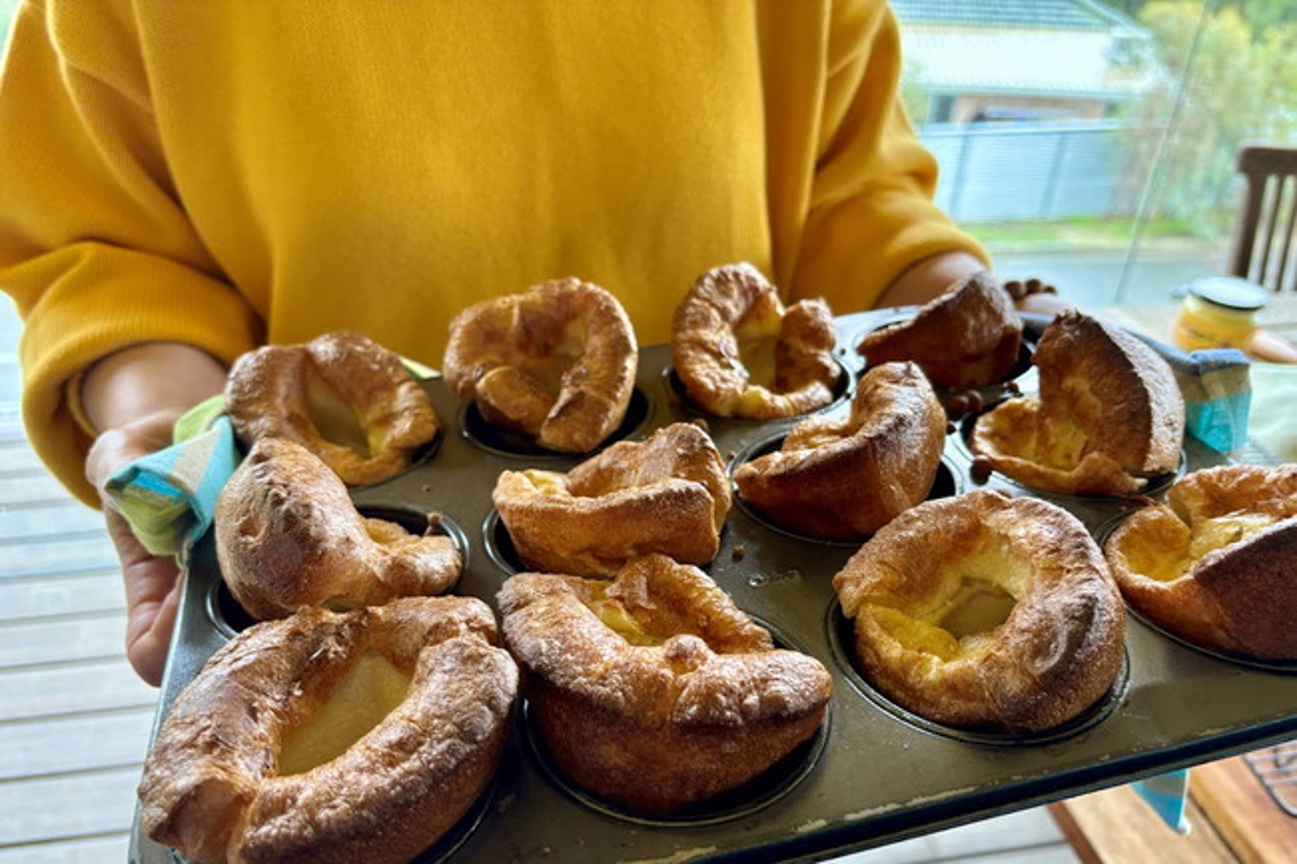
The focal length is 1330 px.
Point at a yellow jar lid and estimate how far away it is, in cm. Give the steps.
Position in the image: (1230, 292)
Endpoints: (1190, 284), (1268, 300)
Apparent size = √((1268 − 1190)² + (300 − 284)²) = 80 px
True size ≈ 6.1 cm
Distance from the camera = focal length × true size ÷ apparent size = 1330 × 6.1 ÷ 80 = 101.4 cm
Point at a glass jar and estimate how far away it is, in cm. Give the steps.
Position in the image: (1220, 314)
Endpoints: (1174, 336), (1266, 290)
Apparent size = √((1266 − 1174)² + (336 − 290)²) = 103 px
True size ≈ 7.8 cm
Distance from the camera = focal length × true size ÷ apparent size = 1330 × 7.8 ÷ 103 = 100.7 cm
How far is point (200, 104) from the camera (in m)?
0.78
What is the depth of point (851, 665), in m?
0.60
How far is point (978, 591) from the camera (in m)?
0.63
